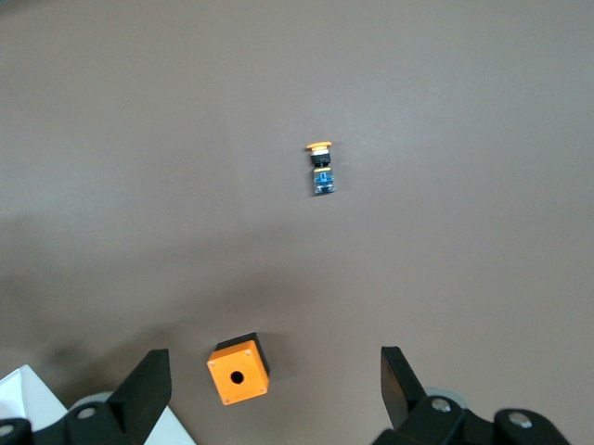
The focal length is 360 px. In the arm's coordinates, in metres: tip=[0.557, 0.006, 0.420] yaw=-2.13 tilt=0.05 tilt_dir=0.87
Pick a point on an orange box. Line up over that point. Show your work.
Orange box: pixel (238, 371)
Going straight down, the gripper lands at: (302, 232)
Gap right in the picture ≈ -0.099 m
Gap up in the picture ≈ -0.211 m
Picture right, in the arm's axes = (cos(yaw), sin(yaw)) = (cos(-2.13), sin(-2.13)) = (-0.531, -0.848)
Picture up, in the arm's axes = (-sin(yaw), cos(yaw)) = (0.848, -0.531)
Move = gap right × picture right + gap up × picture up = -0.099 × (-0.531, -0.848) + (-0.211) × (0.848, -0.531) = (-0.126, 0.196) m
Goal = tip + move = (0.557, 0.006) + (-0.126, 0.196) = (0.431, 0.202) m
Length of the move = √((-0.126)² + 0.196²) = 0.233 m
Already lined up (within 0.02 m)? 0.233 ≥ 0.02, so no
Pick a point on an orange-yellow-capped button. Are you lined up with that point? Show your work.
Orange-yellow-capped button: pixel (320, 167)
Going straight down, the gripper lands at: (302, 232)
Gap right in the picture ≈ 0.029 m
Gap up in the picture ≈ 0.103 m
Picture right, in the arm's axes = (cos(yaw), sin(yaw)) = (cos(-2.13), sin(-2.13)) = (-0.531, -0.848)
Picture up, in the arm's axes = (-sin(yaw), cos(yaw)) = (0.848, -0.531)
Move = gap right × picture right + gap up × picture up = 0.029 × (-0.531, -0.848) + 0.103 × (0.848, -0.531) = (0.072, -0.079) m
Goal = tip + move = (0.557, 0.006) + (0.072, -0.079) = (0.629, -0.073) m
Length of the move = √(0.072² + (-0.079)²) = 0.107 m
Lined up (within 0.02 m)? 0.107 ≥ 0.02, so no
